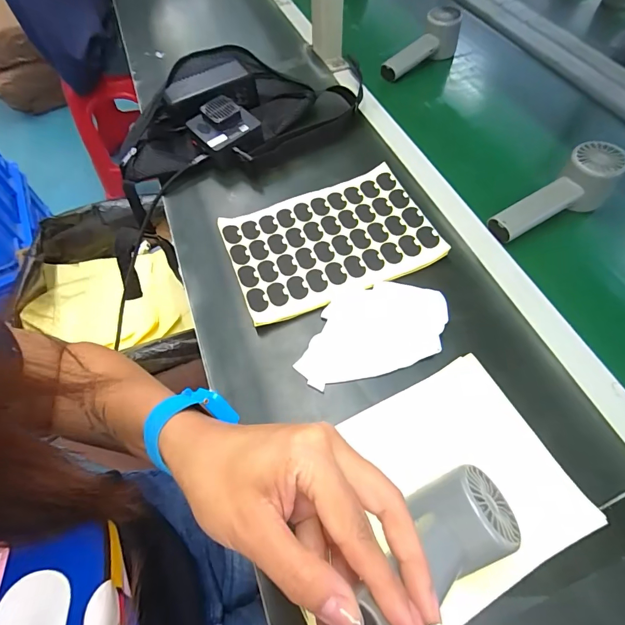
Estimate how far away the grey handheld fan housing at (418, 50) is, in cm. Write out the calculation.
Opposite edges: (458, 8), (392, 82)
Physical size ≈ 15.9 cm
Size in the image = √((458 - 392)² + (82 - 8)²) = 99 px
Focal length ≈ 390 px
Distance = focal length × physical size / size in the image = 390 × 15.9 / 99 = 62.6 cm
